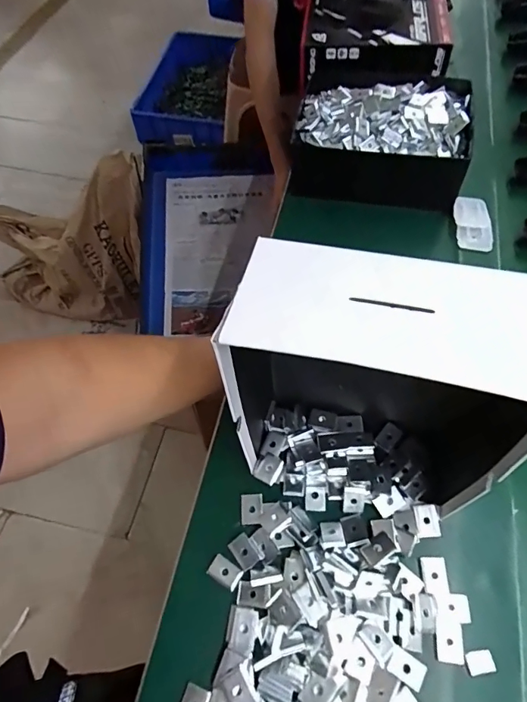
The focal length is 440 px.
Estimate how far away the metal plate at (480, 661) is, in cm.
35.6
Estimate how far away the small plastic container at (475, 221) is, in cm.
60.7
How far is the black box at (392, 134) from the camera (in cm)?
64.1
